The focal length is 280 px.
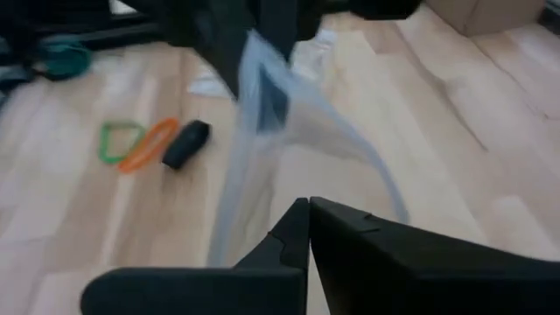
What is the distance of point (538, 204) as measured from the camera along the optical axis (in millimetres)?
230

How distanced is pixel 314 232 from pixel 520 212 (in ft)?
0.77

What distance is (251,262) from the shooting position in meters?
0.06

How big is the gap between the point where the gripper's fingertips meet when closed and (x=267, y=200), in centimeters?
14.8

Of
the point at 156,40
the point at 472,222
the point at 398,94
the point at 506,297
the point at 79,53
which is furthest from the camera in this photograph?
the point at 156,40

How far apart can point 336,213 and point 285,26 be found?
0.06m

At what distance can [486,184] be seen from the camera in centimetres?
24.5

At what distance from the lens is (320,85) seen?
1.124ft

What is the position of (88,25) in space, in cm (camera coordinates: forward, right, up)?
(45.1, -31.0, 21.5)

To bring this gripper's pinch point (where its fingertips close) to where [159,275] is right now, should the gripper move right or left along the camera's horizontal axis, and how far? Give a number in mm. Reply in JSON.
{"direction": "left", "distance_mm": 26}

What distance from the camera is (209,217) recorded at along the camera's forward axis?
0.816ft

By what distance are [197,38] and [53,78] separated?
408mm

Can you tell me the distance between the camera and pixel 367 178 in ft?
0.85

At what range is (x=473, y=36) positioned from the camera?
0.38m

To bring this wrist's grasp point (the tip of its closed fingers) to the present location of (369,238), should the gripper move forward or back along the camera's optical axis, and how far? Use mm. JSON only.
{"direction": "back", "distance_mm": 50}

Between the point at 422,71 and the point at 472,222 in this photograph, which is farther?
the point at 422,71

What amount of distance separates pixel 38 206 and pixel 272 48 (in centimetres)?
31.5

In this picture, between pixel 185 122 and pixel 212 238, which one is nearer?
pixel 212 238

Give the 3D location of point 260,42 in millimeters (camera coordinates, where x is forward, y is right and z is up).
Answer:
(74, -5, 30)

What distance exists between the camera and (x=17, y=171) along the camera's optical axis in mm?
302

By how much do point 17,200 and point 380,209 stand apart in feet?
1.14

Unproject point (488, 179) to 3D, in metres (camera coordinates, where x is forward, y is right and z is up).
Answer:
(0.248, 0.183, -0.018)

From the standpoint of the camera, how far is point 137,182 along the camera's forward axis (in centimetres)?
27.9

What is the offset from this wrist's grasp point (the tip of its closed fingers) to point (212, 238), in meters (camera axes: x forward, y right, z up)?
(0.128, -0.068, -0.048)

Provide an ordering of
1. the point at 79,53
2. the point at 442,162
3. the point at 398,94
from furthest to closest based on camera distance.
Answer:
1. the point at 79,53
2. the point at 398,94
3. the point at 442,162

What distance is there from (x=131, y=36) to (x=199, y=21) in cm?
39.8

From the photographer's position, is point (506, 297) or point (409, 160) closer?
point (506, 297)
